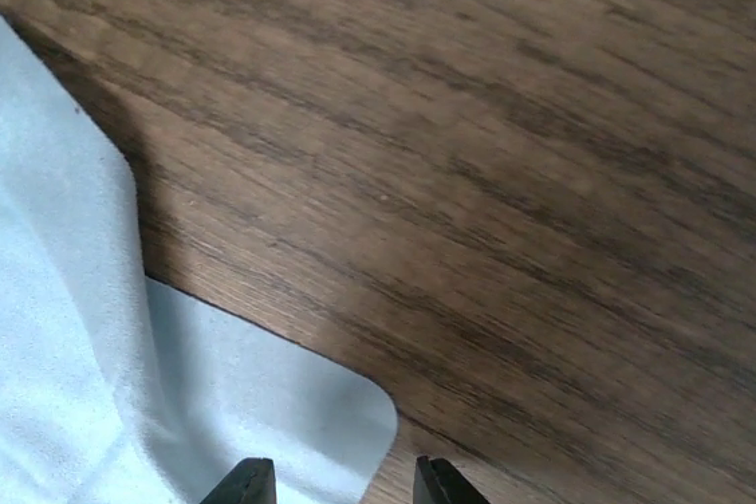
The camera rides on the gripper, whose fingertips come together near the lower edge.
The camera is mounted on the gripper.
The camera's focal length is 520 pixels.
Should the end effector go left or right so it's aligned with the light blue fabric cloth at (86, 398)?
Left
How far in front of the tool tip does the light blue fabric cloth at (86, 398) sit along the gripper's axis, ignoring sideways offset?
Roughly 2.5 cm
